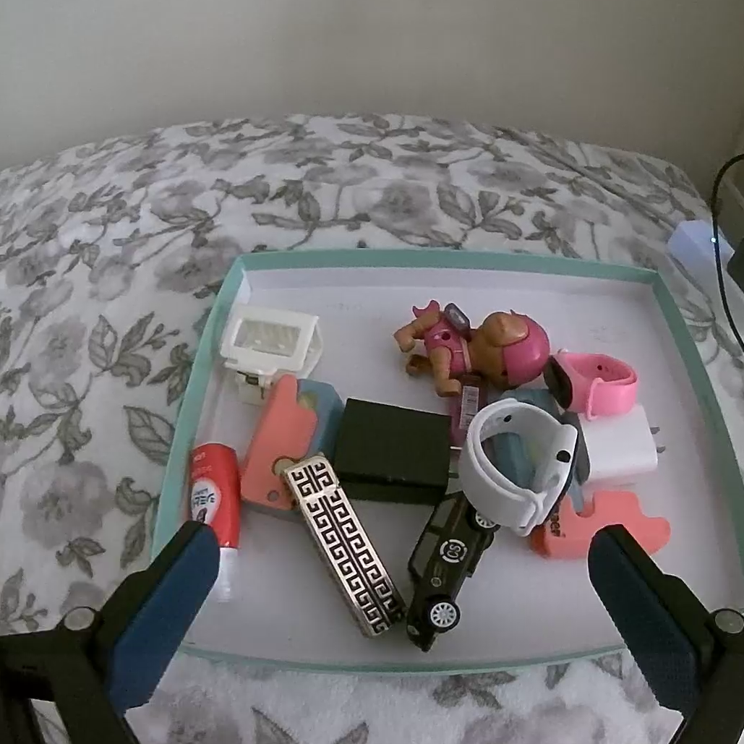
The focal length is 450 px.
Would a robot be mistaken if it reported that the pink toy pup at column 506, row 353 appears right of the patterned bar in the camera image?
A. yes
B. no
B
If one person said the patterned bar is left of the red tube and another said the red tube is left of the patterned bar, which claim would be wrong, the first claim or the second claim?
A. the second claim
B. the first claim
B
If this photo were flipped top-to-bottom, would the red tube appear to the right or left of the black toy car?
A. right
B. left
B
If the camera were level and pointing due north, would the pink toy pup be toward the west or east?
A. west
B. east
B
